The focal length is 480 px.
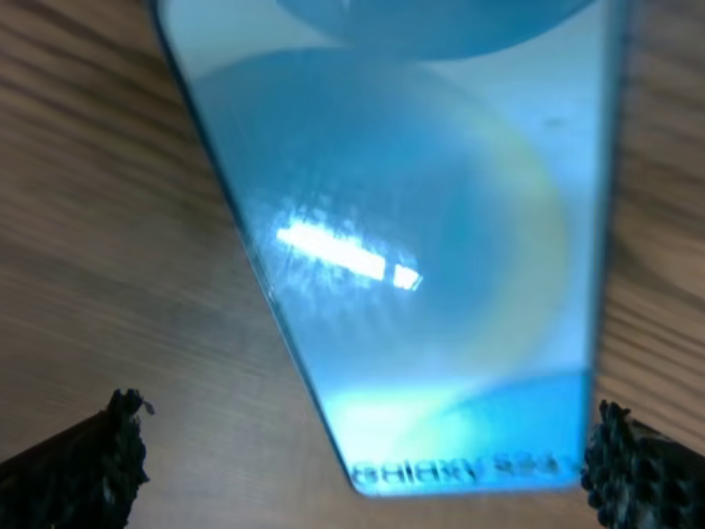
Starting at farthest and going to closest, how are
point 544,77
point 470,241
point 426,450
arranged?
1. point 426,450
2. point 470,241
3. point 544,77

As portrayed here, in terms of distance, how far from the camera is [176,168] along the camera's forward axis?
0.354 feet

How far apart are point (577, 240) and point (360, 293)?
52mm

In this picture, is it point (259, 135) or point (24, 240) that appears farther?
point (24, 240)

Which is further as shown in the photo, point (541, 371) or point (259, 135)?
point (541, 371)

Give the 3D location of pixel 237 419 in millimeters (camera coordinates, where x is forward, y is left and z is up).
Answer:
(160, 38, -51)

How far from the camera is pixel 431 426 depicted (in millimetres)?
142

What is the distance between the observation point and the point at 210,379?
149 millimetres

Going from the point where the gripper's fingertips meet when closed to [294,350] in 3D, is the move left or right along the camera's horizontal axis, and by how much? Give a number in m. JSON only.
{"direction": "left", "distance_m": 0.019}

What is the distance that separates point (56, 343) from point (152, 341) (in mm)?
31

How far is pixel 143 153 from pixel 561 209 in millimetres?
92

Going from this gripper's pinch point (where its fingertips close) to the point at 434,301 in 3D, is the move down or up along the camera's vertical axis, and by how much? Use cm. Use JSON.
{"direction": "up", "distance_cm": 2.5}

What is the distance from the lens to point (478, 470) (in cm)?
15.0

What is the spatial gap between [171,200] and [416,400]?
0.278 feet

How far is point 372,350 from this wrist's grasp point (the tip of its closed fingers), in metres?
0.035

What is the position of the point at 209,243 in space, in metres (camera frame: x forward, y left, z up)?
(0.119, 0.035, 0.005)

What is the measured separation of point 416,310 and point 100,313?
8.9cm

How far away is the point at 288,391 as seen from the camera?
0.149 metres

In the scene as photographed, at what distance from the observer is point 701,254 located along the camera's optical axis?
10.7 centimetres

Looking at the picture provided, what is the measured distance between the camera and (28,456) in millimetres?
72

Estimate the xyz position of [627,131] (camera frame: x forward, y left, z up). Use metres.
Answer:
(0.092, -0.055, 0.027)

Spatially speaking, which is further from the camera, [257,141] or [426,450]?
[426,450]

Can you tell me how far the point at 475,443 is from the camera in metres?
0.143

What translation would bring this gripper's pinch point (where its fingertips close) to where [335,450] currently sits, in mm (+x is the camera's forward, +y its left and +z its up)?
(64, 8, -28)

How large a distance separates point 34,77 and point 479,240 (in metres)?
0.099

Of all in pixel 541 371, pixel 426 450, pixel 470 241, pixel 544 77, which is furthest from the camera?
pixel 426 450

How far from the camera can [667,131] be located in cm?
9.2
